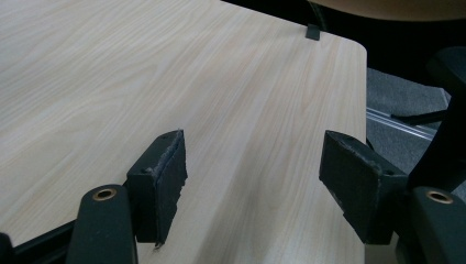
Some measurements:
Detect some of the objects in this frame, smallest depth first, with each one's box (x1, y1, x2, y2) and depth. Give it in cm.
1. black office chair: [391, 47, 466, 125], 24.1 cm
2. black office chair: [410, 47, 466, 191], 30.4 cm
3. small black clip: [306, 24, 321, 41], 36.3 cm

